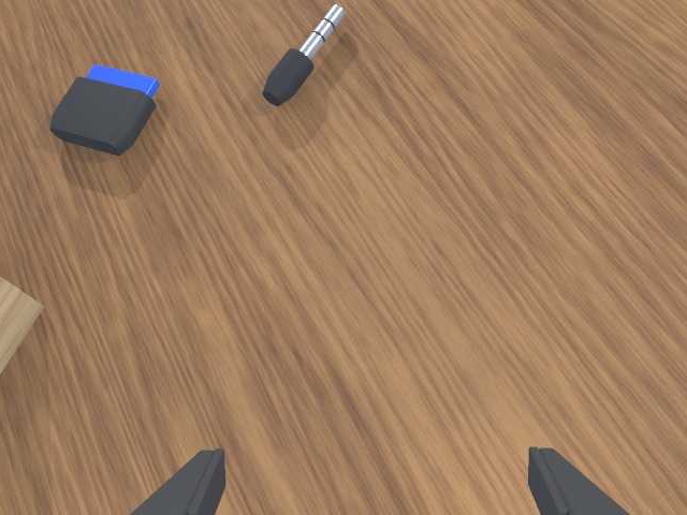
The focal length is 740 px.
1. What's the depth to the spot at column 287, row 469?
239 mm
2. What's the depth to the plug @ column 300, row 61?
299 mm
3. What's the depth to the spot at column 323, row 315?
260 mm
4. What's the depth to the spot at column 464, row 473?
227 mm
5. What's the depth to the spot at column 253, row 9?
334 mm
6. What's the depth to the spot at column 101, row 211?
301 mm
